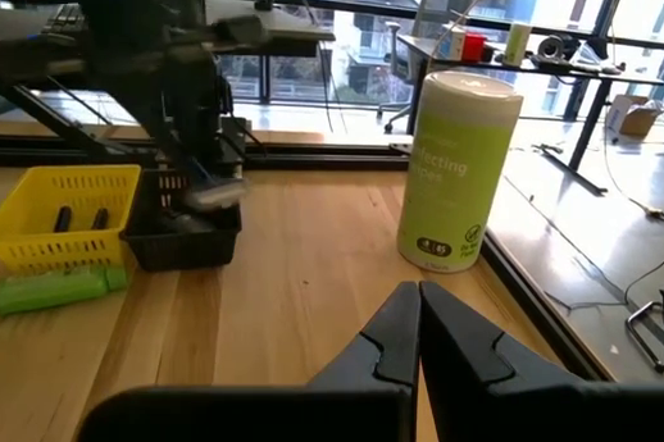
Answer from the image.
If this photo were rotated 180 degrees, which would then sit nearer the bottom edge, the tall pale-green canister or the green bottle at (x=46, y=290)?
the tall pale-green canister
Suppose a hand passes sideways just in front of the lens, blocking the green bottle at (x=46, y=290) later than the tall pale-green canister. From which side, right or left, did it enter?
right
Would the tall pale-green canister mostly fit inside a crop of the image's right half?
yes
